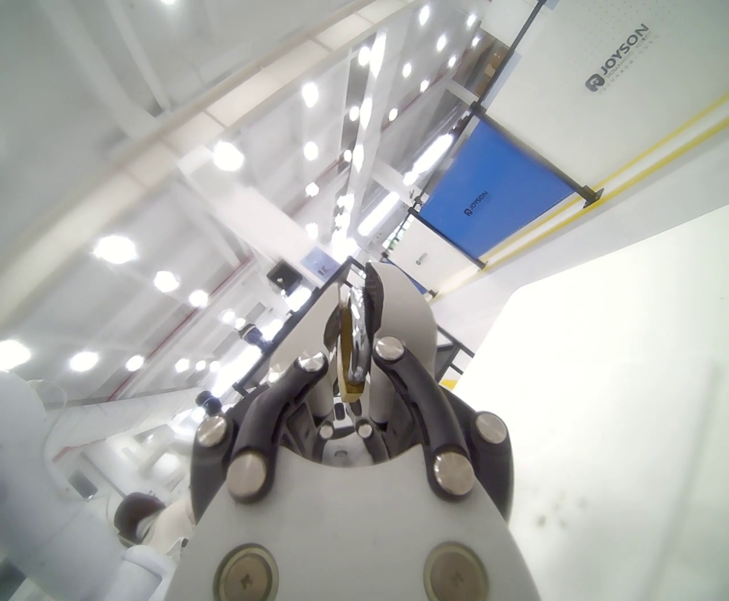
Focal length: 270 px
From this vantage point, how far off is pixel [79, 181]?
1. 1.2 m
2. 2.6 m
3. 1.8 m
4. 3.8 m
2
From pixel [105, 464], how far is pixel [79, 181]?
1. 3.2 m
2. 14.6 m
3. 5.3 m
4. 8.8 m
3
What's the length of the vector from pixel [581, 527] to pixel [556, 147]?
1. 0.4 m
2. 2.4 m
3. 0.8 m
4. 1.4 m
2
